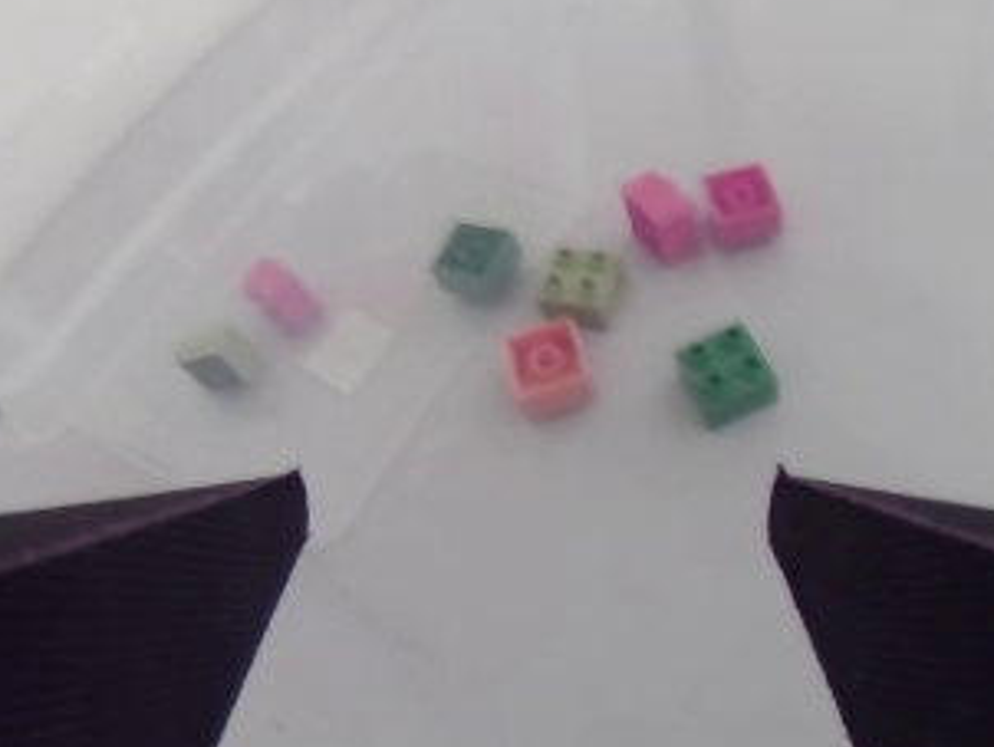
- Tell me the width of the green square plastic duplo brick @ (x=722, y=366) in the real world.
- 3.3 cm
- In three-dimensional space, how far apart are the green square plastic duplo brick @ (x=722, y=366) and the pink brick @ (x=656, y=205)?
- 8.6 cm
